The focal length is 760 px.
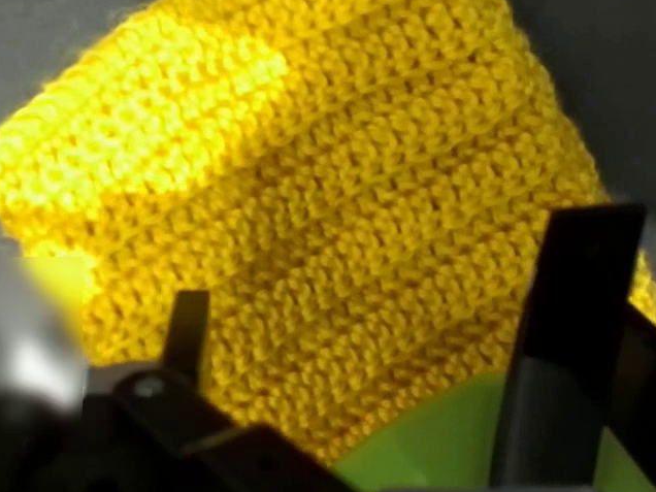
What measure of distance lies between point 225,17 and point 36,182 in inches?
2.95

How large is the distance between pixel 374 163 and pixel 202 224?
0.055 meters

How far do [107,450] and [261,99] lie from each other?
0.140 m

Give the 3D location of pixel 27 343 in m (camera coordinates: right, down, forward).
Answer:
(-0.099, 0.032, 0.242)

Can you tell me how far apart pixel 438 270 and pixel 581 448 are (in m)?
0.101

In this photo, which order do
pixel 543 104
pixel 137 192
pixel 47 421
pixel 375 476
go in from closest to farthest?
1. pixel 47 421
2. pixel 375 476
3. pixel 137 192
4. pixel 543 104

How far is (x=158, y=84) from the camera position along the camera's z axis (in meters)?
0.217

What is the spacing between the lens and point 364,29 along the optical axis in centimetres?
23.4

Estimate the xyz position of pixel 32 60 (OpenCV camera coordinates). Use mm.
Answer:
(-97, -61, 241)

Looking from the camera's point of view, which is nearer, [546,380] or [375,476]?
[546,380]

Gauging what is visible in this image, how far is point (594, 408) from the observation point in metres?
0.137

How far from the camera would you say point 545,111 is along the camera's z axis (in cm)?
23.9

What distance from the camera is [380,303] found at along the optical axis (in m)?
0.233

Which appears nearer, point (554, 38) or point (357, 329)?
point (357, 329)

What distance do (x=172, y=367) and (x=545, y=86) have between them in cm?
16.5

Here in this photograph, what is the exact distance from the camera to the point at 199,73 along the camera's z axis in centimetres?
22.1

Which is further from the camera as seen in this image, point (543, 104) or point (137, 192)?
point (543, 104)

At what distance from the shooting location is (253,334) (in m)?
0.223

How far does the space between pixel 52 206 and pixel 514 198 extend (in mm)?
140

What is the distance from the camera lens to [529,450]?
0.140 meters

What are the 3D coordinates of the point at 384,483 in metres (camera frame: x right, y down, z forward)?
(0.012, 0.053, 0.169)

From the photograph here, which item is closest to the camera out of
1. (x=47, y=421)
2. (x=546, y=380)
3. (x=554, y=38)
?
(x=47, y=421)

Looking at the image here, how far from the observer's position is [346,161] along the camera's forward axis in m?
0.233
